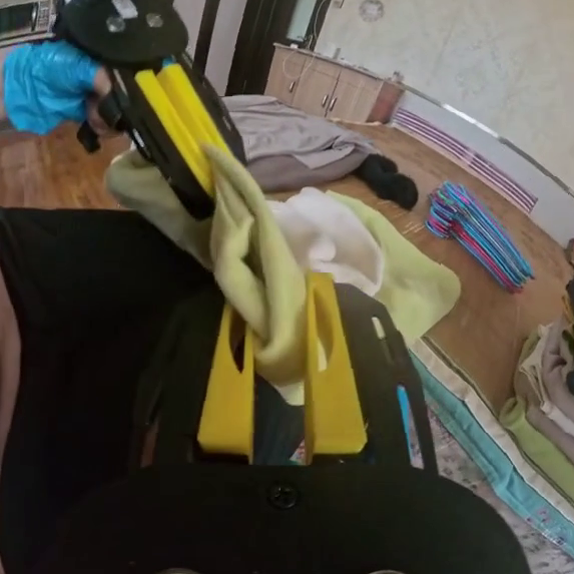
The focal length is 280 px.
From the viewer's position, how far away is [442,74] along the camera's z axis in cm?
176.2

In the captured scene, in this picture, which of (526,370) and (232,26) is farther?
(232,26)

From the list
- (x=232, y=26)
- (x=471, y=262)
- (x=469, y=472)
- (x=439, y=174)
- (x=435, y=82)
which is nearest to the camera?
(x=469, y=472)

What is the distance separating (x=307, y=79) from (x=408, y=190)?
2118mm

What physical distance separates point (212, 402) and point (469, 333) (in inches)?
23.78

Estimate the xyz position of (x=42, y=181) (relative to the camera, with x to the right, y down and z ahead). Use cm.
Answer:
(-162.5, -68.0, 135.4)

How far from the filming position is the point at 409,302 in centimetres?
41.0

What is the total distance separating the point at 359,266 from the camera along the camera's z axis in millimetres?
396

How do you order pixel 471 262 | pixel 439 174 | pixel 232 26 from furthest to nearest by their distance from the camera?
pixel 232 26 → pixel 439 174 → pixel 471 262

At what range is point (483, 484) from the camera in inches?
15.28

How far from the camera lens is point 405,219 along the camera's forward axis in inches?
30.77

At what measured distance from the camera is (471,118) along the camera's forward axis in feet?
5.823

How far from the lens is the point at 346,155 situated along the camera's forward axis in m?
0.839

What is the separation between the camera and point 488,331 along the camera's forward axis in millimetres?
541

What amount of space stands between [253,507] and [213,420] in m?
0.025

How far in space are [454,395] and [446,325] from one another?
0.496 ft

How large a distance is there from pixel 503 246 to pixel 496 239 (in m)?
0.030

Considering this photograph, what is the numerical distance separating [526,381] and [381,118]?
7.921 ft

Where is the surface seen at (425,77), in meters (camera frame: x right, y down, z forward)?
(1.223, -1.820, 1.866)

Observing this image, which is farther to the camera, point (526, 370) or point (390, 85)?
point (390, 85)

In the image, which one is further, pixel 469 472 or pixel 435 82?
pixel 435 82

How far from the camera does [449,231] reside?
2.547 ft

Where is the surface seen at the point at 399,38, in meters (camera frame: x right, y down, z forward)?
(1.038, -2.255, 1.826)
